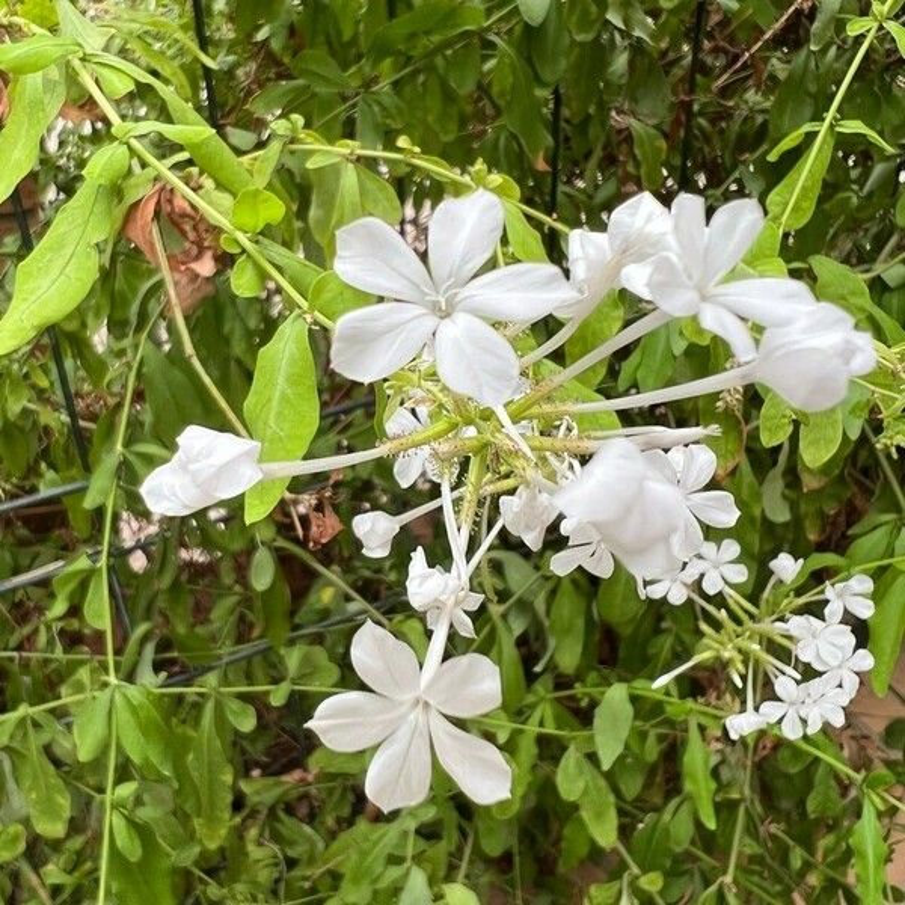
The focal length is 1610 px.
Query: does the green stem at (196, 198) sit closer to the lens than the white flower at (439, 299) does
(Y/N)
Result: N
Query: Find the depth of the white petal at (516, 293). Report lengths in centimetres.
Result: ~18 centimetres
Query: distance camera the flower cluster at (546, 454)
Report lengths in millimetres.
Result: ~194 millimetres
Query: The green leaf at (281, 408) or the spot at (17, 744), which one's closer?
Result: the green leaf at (281, 408)
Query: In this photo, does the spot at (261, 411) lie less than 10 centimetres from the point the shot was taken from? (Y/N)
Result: N
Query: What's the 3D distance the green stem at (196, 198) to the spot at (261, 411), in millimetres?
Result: ~35 millimetres
